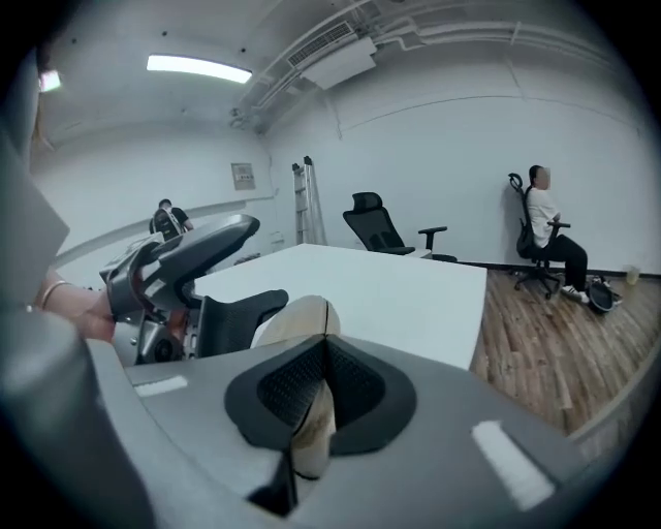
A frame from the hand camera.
farther of the black office chair at (x=374, y=227) and pixel (x=303, y=166): pixel (x=303, y=166)
measured depth of pixel (x=430, y=251): 1.02 m
nearer to lens (pixel (x=321, y=183) / pixel (x=287, y=271)): pixel (x=287, y=271)
pixel (x=443, y=243) observed depth: 1.68 m
spatial distance pixel (x=443, y=243) to the black office chair at (x=374, y=227): 1.13 m
Distance (pixel (x=321, y=183), pixel (x=469, y=226)): 2.16 m
real distance pixel (x=324, y=180) to pixel (x=287, y=271): 2.26 m
pixel (x=324, y=180) depth beyond pixel (x=469, y=226): 0.91 m
